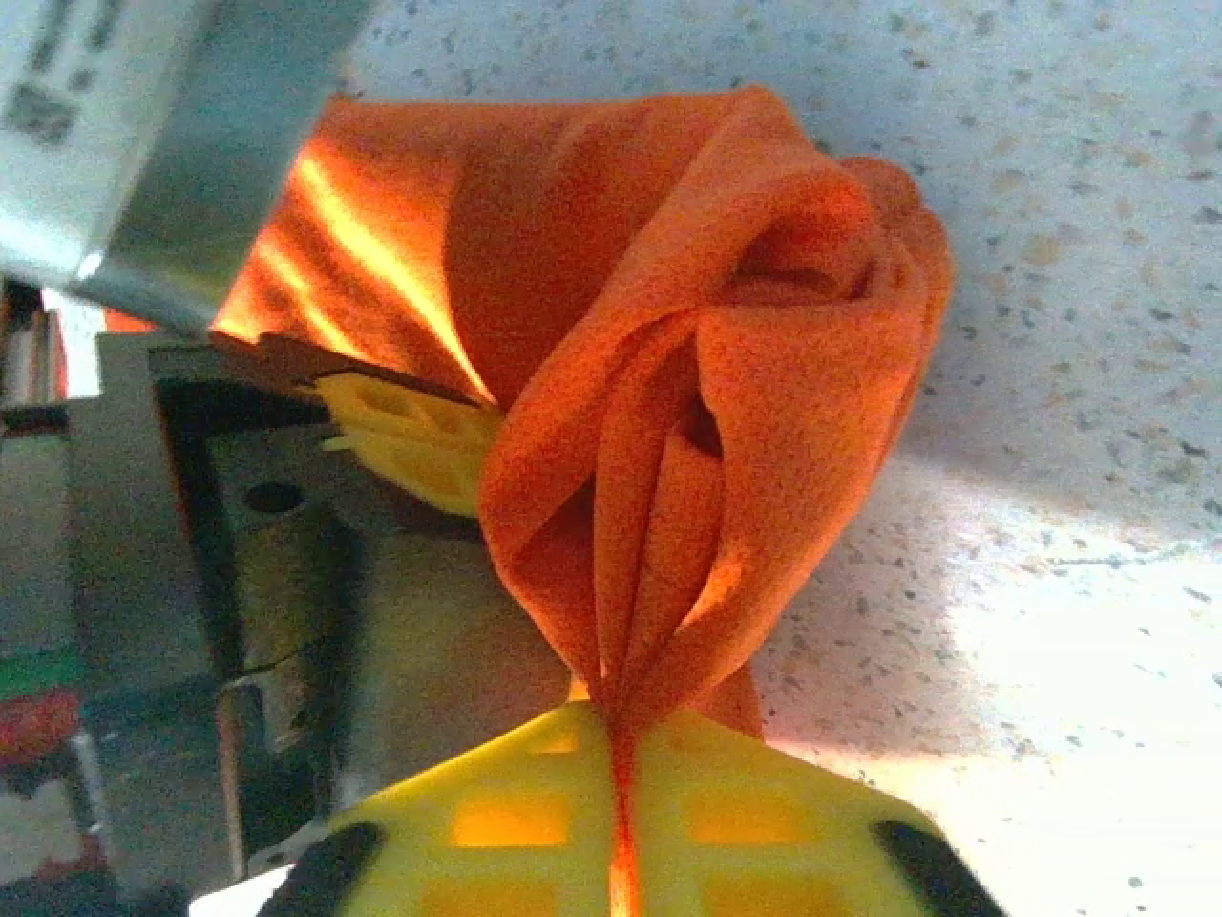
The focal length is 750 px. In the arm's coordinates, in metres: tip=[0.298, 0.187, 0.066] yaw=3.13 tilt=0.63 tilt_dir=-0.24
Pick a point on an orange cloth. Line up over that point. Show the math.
Orange cloth: pixel (697, 304)
Spot straight below the gripper: (801, 575)
Error right in the picture ≈ 0.003 m
Error up in the picture ≈ 0.053 m
Picture right, in the arm's axes = (cos(yaw), sin(yaw)) = (cos(3.13), sin(3.13)) = (-1.000, 0.012)
Picture up, in the arm's axes = (-sin(yaw), cos(yaw)) = (-0.012, -1.000)
Move = error right × picture right + error up × picture up = 0.003 × (-1.000, 0.012) + 0.053 × (-0.012, -1.000) = (-0.004, -0.053) m
Target = tip + move = (0.298, 0.187) + (-0.004, -0.053) = (0.294, 0.134) m
Length of the move = √((-0.004)² + (-0.053)²) = 0.053 m
Lined up before the move (within 0.02 m)? 0.053 ≥ 0.02, so no
